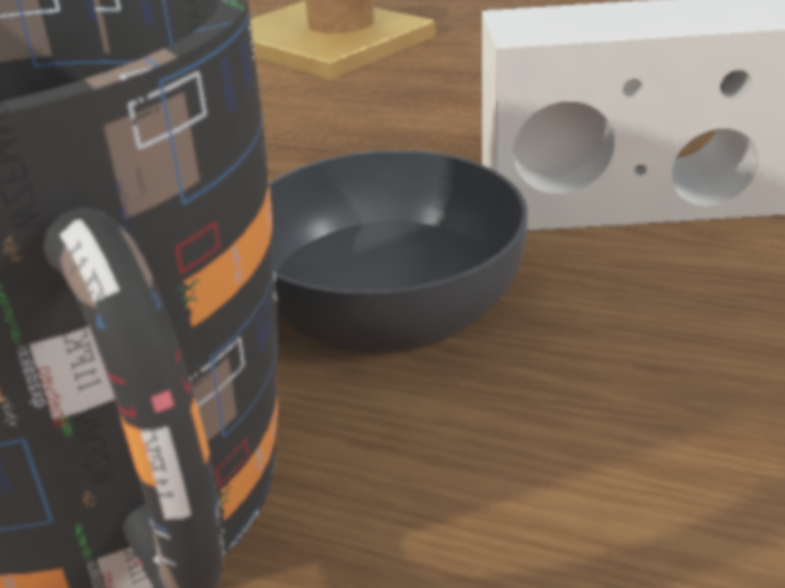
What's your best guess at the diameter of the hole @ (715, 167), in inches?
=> 1.1 inches.
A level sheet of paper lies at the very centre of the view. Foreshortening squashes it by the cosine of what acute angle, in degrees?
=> 56 degrees.
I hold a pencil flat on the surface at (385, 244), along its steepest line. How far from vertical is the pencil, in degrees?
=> 90 degrees.
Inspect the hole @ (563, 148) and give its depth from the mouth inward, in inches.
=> 0.5 inches.
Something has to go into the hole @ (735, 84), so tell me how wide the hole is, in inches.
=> 0.4 inches.
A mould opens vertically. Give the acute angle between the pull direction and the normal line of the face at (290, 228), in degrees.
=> 65 degrees.
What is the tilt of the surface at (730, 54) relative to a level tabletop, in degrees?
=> 90 degrees.
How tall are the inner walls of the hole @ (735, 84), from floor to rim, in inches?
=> 0.6 inches.
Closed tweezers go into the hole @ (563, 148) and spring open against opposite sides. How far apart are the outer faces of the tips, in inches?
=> 1.3 inches.
